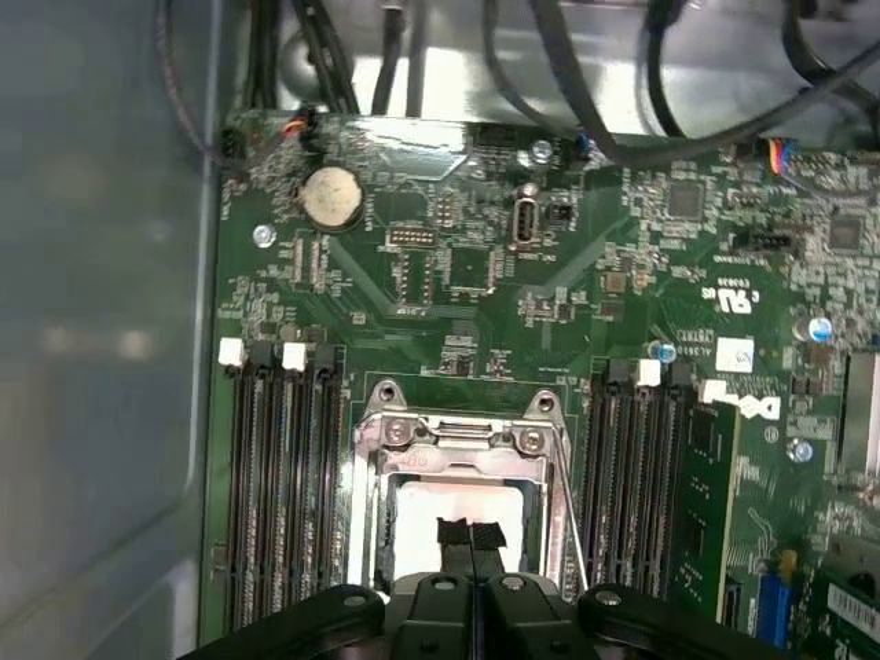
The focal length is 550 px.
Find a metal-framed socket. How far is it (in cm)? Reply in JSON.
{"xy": [461, 437], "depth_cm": 19.0}
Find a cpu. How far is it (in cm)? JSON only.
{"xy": [420, 513], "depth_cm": 18.8}
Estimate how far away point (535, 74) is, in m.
0.204
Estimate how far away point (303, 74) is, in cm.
20.5
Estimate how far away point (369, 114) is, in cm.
20.5
